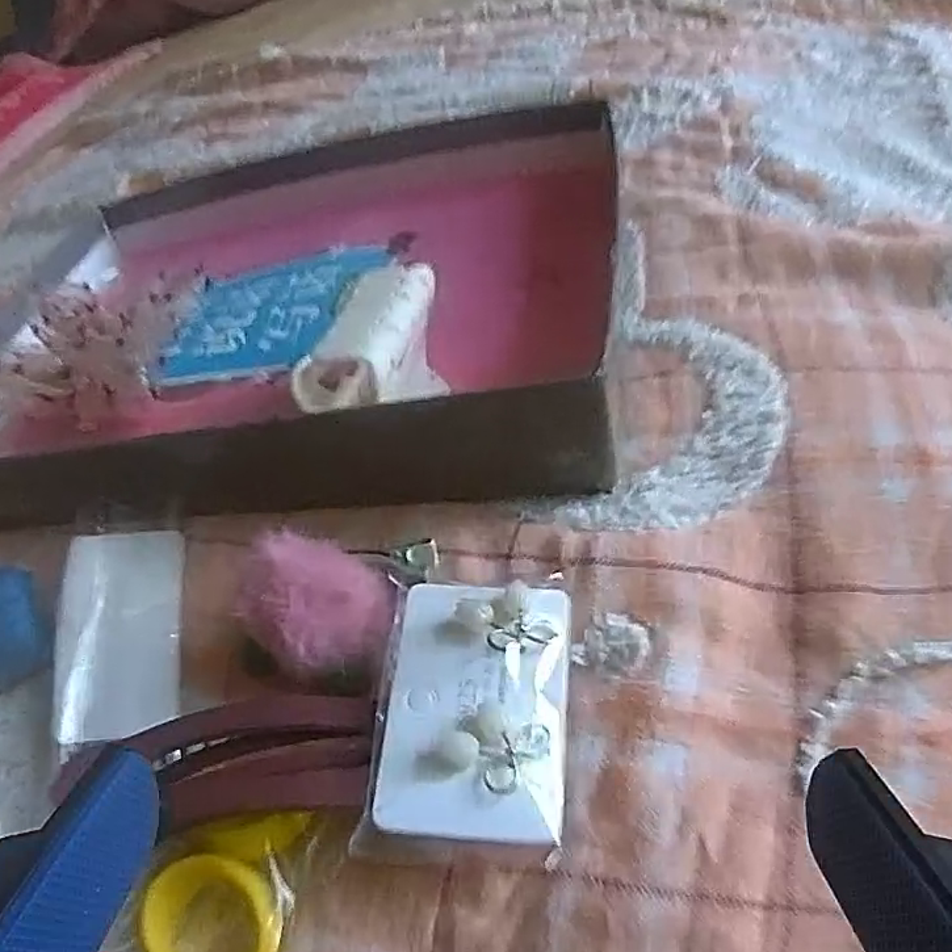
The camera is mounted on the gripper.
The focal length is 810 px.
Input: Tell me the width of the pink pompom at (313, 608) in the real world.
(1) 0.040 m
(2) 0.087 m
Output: 1
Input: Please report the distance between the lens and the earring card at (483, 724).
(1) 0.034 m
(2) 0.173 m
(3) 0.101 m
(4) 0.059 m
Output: 2
